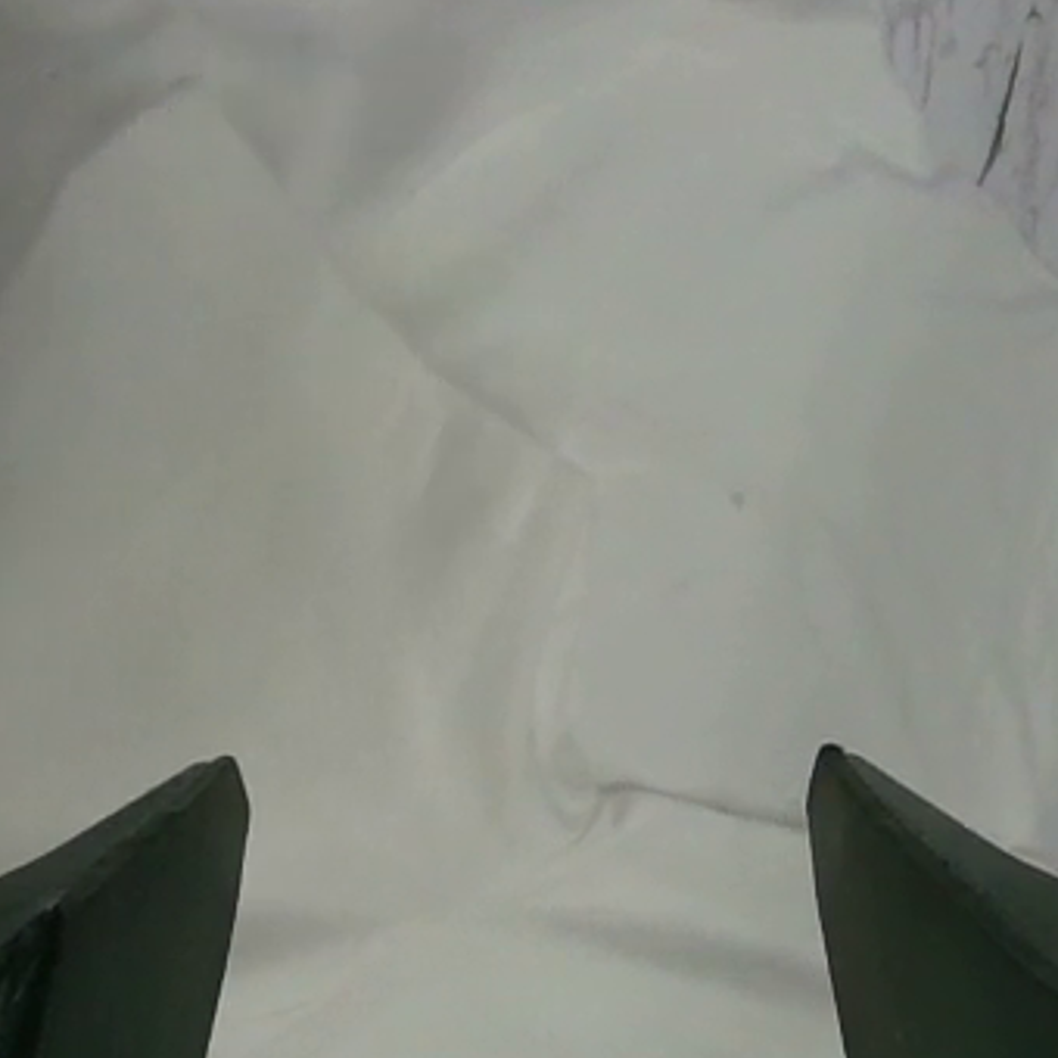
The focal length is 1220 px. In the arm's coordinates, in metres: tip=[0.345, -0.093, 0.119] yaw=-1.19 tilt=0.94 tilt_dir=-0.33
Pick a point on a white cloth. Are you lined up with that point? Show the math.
White cloth: pixel (409, 346)
Going straight down, the gripper lands at: (140, 640)
Gap right in the image ≈ 0.061 m
Gap up in the image ≈ 0.054 m
Image right, in the arm's axes = (cos(yaw), sin(yaw)) = (cos(-1.19), sin(-1.19)) = (0.372, -0.928)
Image up, in the arm's axes = (-sin(yaw), cos(yaw)) = (0.928, 0.372)
Move = gap right × image right + gap up × image up = 0.061 × (0.372, -0.928) + 0.054 × (0.928, 0.372) = (0.073, -0.037) m
New position = tip + move = (0.345, -0.093) + (0.073, -0.037) = (0.418, -0.130) m
Distance to move = √(0.073² + (-0.037)²) = 0.082 m
Lined up (within 0.02 m)? 0.082 ≥ 0.02, so no
